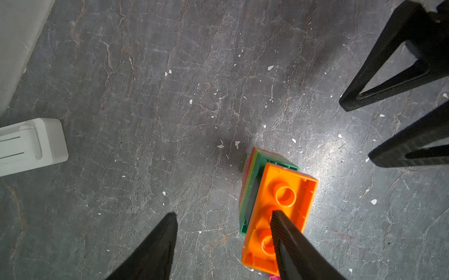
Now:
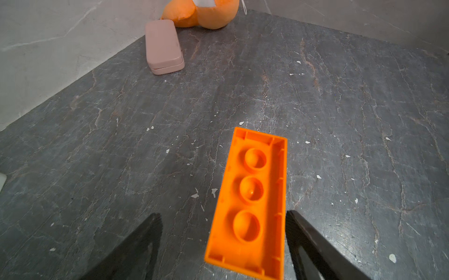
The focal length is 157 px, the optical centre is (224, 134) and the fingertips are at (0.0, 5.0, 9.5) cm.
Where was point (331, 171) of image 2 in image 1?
[355, 131]
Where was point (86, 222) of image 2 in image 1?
[139, 161]
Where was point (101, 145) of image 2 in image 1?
[125, 93]
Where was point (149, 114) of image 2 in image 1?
[163, 52]
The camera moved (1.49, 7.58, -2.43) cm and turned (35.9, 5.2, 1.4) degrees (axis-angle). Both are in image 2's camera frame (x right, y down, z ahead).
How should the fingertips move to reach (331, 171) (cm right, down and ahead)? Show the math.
Match in image 1: (355, 131)
Lens distortion: small
With the camera's turn undone = (355, 131) rotated by (-35.9, -5.2, -1.4) degrees = (356, 235)
Shift in y = 235 − 171 = 64 px
Pixels from centre = 235 − 134 = 101 px
Depth = (focal length × move down − pixels from centre × move ahead) / shift = (157 × 7.58 − 101 × (-2.43)) / 64 = (1190.06 − (-245.43)) / 64 = 1435.49 / 64 = 22.4 cm
Right of the camera ≈ 15.3 cm
Down from the camera ≈ 5.1 cm
Offset = (right, down, depth) − fingertips = (15.3, 5.1, 22.4) − (0.0, 5.0, 9.5) = (15.3, 0.1, 12.9) cm
If I closed now, would that point be between the fingertips? no
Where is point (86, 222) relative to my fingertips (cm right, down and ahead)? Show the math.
Match in image 1: (139, 161)
Lens distortion: small
With the camera's turn undone = (139, 161) rotated by (-35.9, -5.2, -1.4) degrees = (78, 307)
Shift in y = 307 − 222 = 85 px
Pixels from centre = 307 − 134 = 173 px
Depth = (focal length × move down − pixels from centre × move ahead) / shift = (157 × 7.58 − 173 × (-2.43)) / 85 = (1190.06 − (-420.39)) / 85 = 1610.45 / 85 = 18.9 cm
Right of the camera ≈ -16.6 cm
Down from the camera ≈ 10.1 cm
Offset = (right, down, depth) − fingertips = (-16.6, 10.1, 18.9) − (0.0, 5.0, 9.5) = (-16.6, 5.1, 9.4) cm
If I closed now, would that point be between the fingertips? no
